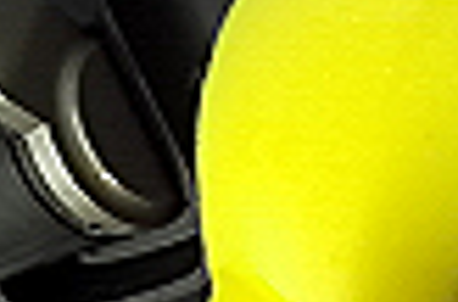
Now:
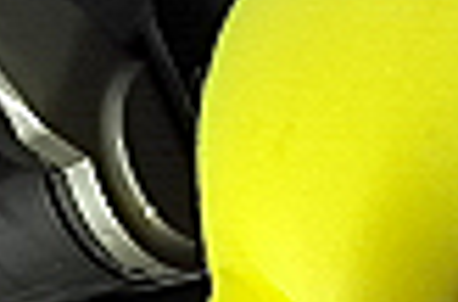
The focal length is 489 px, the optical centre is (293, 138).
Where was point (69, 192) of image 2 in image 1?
[30, 157]
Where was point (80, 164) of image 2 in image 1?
[38, 130]
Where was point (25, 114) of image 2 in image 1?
out of view
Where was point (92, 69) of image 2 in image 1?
[49, 48]
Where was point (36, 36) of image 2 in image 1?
out of view
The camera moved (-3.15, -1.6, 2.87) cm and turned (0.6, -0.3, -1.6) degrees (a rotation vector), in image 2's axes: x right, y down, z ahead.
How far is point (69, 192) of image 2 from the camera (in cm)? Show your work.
Match in image 1: (30, 157)
Lens distortion: small
Corrected for the turn = (30, 157) rotated by (-0.6, 0.3, 1.6) degrees = (33, 155)
Disparity in y = 155 - 192 = -37 px
Pixels from centre = 155 - 138 = 17 px
Depth = (focal length * move down - pixels from centre * move ahead) / disparity = (489 * (-1.6) - 17 * 2.87) / (-37) = (-782.4 - 48.79) / (-37) = -831.19 / (-37) = 22.5 cm
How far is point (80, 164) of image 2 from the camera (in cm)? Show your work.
Match in image 1: (38, 130)
Lens distortion: small
Corrected for the turn = (38, 130) rotated by (-0.6, 0.3, 1.6) degrees = (42, 128)
Disparity in x = 42 - 80 = -38 px
Pixels from centre = 42 - 293 = -251 px
Depth = (focal length * move right - pixels from centre * move ahead) / disparity = (489 * (-3.15) - (-251) * 2.87) / (-38) = (-1540.35 - (-720.37)) / (-38) = -819.98 / (-38) = 21.6 cm
